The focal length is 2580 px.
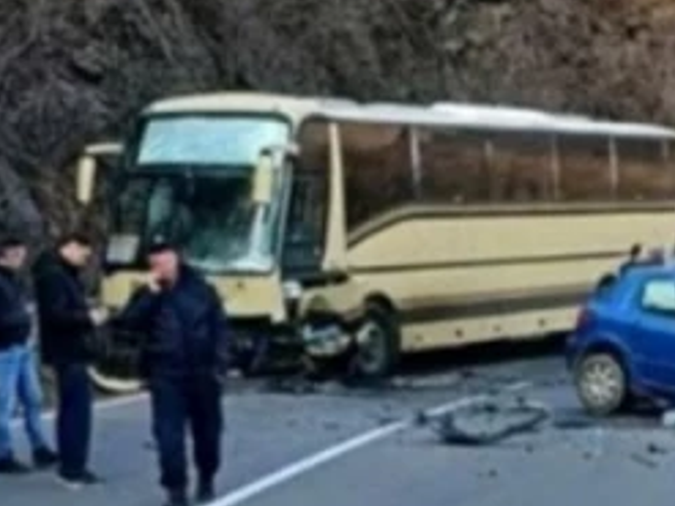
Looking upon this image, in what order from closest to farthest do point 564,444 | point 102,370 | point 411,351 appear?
point 564,444
point 102,370
point 411,351

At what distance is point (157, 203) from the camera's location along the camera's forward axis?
102 feet

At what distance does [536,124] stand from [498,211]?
91.6 inches

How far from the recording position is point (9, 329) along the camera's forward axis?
1926 cm

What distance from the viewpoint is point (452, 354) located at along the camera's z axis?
36939mm

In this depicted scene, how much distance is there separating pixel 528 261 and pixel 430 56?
14.3 metres

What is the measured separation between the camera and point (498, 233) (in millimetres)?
36389

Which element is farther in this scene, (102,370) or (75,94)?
(75,94)

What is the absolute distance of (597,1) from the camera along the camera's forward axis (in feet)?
197

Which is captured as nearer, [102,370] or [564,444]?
[564,444]

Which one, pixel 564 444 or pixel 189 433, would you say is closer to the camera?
pixel 189 433

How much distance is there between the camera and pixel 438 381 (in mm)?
32695

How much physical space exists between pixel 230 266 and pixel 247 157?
1308 millimetres

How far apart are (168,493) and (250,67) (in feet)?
83.3

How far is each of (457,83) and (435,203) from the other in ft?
54.3

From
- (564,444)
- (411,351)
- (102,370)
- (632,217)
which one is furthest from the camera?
(632,217)

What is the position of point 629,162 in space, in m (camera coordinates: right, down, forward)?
(4.69, -1.45, 41.34)

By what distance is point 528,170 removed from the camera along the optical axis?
37.7 m

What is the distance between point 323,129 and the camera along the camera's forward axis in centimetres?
3167

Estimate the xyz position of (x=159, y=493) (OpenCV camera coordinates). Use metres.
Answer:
(-1.18, 1.60, 17.24)

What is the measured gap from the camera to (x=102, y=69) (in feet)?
123

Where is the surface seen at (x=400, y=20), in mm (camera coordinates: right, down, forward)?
(1225, -4518, 50352)

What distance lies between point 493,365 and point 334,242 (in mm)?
5906
